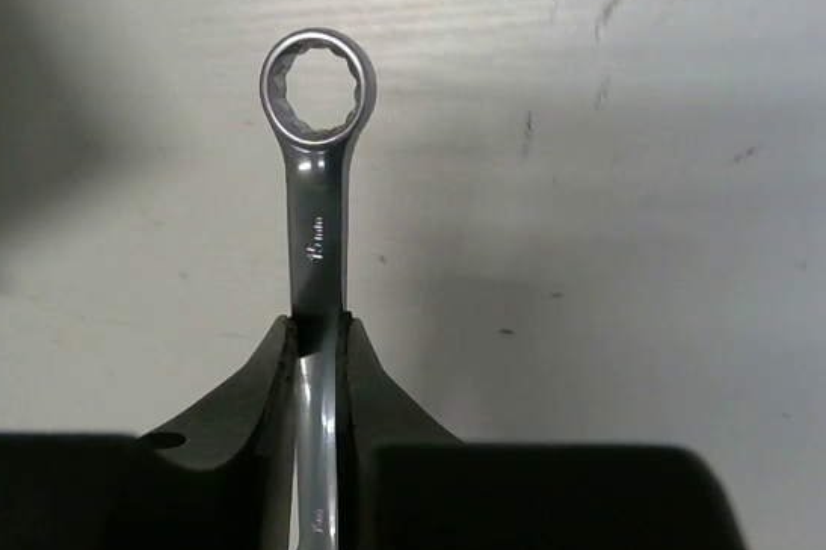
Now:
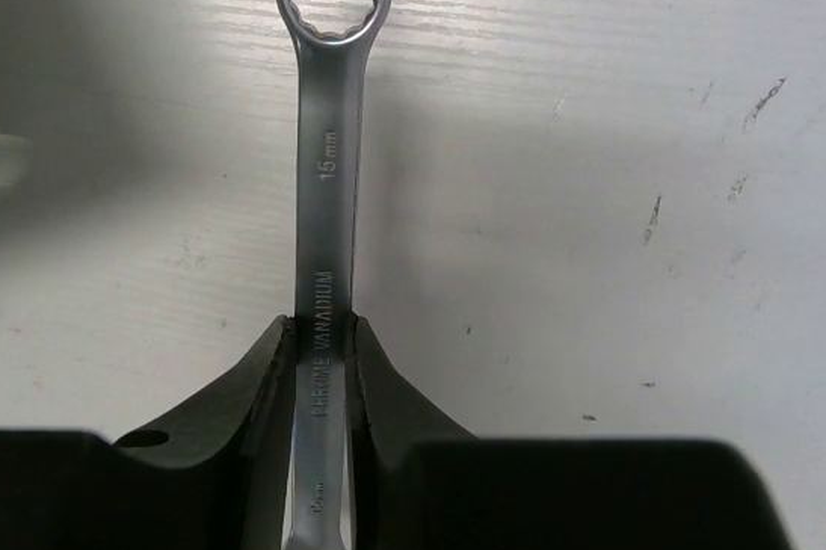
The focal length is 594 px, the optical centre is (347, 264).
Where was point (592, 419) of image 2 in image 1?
[510, 330]
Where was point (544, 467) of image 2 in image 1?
on the gripper
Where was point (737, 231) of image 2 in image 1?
[611, 135]
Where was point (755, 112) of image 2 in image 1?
[604, 18]
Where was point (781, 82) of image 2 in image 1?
out of view
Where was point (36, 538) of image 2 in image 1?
on the gripper
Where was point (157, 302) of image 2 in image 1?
[131, 263]
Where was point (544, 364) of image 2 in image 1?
[456, 283]
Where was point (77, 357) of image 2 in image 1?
[81, 315]
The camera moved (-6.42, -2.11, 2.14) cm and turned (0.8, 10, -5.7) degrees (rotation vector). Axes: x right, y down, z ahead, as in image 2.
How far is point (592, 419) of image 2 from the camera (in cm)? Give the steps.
Same point in image 1: (510, 330)
Lens distortion: small
With the camera's turn undone = (510, 330) rotated by (-0.8, -10, 5.7) degrees = (395, 347)
Shift in x = 395 − 592 = -197 px
Pixels from centre = 395 − 347 = 48 px
Depth = (focal length × move right − pixels from centre × move ahead) / shift = (594 × (-6.42) − 48 × 2.14) / (-197) = (-3813.48 − 102.72) / (-197) = -3916.2 / (-197) = 19.9 cm
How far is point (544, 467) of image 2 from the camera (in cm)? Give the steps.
Same point in image 1: it moves with the camera, so can't triangulate
Estimated depth ≈ 3.3 cm
